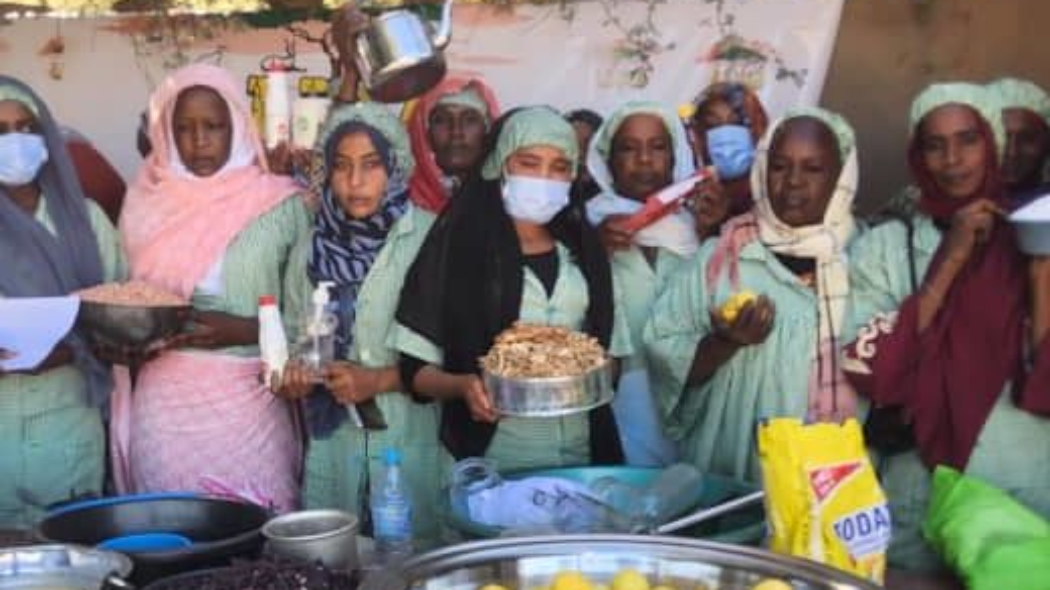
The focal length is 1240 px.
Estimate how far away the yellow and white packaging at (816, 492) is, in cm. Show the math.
Edge pixels: (852, 419), (853, 574)
Real size ≈ 25.2 cm
Size in the image = √((853 − 852)² + (574 − 419)²) = 155 px
Depth = focal length × real size / size in the image = 1240 × 25.2 / 155 = 201.6 cm
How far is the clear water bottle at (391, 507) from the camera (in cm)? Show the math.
Edge pixels: (386, 448), (395, 554)
Real size ≈ 20.6 cm
Size in the image = √((395 − 386)² + (554 − 448)²) = 106 px
Depth = focal length × real size / size in the image = 1240 × 20.6 / 106 = 241.0 cm
